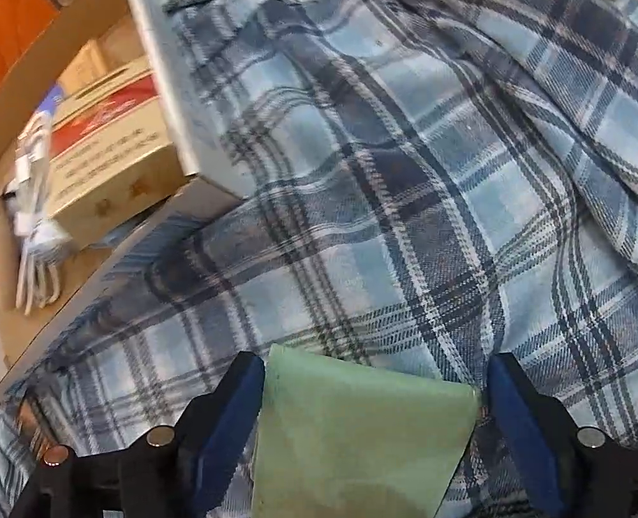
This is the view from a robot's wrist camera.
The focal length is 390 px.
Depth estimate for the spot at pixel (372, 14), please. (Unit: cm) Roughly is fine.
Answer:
15 centimetres.
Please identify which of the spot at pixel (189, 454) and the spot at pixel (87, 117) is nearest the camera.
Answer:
The spot at pixel (189, 454).
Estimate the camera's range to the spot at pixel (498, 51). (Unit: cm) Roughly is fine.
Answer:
13 centimetres.
